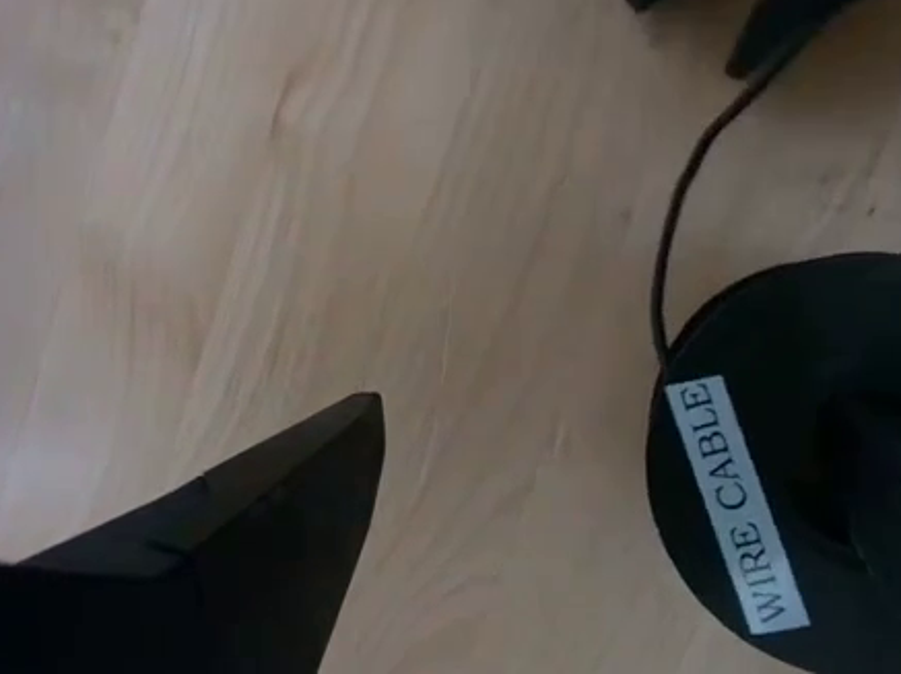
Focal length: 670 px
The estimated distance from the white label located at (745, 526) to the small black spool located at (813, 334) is 3 centimetres.
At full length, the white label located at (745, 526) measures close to 4 centimetres.
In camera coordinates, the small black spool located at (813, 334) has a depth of 10 centimetres.
